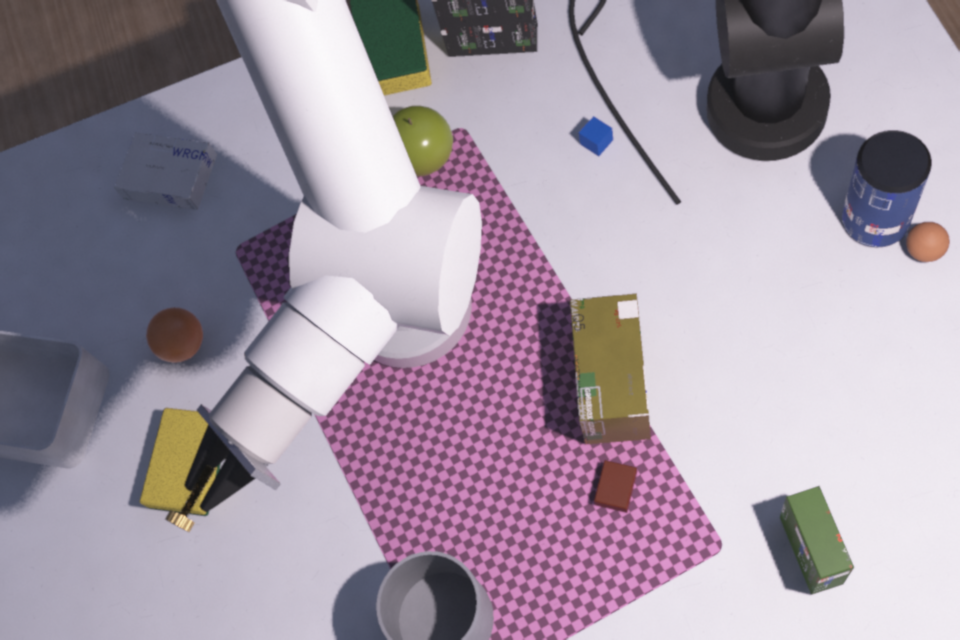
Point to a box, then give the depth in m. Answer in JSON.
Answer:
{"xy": [816, 540], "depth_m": 1.053}

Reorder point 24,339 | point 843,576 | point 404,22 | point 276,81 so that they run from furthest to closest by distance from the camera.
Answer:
point 404,22
point 24,339
point 843,576
point 276,81

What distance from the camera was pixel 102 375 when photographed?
4.225 ft

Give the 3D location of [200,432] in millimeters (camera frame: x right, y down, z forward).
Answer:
(-278, 112, 1236)

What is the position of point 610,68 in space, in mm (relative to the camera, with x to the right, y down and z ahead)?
(142, -274, 1355)

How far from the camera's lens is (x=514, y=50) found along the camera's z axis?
4.511 ft

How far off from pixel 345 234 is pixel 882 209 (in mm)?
569

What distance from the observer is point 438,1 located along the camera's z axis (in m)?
1.298

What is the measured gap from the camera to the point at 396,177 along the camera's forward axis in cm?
82.6

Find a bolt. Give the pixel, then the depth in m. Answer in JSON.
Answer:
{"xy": [195, 494], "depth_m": 0.859}

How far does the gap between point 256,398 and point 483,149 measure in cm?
57.8

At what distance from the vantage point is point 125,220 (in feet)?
4.505

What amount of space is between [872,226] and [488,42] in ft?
1.506

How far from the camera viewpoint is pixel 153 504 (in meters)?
1.216

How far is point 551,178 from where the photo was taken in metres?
1.314

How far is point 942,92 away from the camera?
50.58 inches

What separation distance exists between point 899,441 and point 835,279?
0.566 feet

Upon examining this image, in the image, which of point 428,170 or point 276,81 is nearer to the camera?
point 276,81

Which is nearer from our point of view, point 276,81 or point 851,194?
point 276,81
